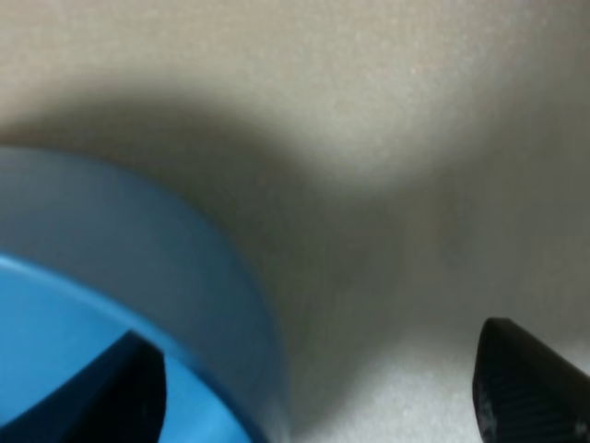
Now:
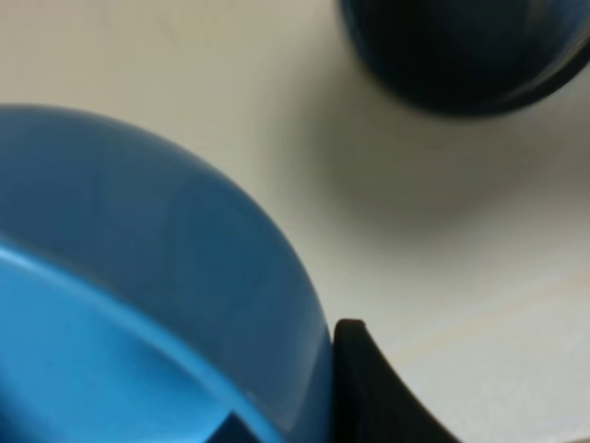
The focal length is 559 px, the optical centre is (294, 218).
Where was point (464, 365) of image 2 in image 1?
out of view
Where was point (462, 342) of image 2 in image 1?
out of view
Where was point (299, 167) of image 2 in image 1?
[494, 109]
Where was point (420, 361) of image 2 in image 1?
out of view
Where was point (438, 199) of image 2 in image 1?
out of view
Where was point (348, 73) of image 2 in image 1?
out of view
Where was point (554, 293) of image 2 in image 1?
out of view
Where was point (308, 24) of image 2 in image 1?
out of view
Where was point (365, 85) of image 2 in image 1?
out of view
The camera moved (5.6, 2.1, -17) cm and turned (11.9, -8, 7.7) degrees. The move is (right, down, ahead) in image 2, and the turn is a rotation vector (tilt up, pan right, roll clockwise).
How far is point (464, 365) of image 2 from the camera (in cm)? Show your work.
In image 1: out of view, so can't triangulate
Estimated depth: about 30.6 cm
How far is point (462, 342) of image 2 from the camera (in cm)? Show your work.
In image 1: out of view, so can't triangulate
Estimated depth: about 30.3 cm
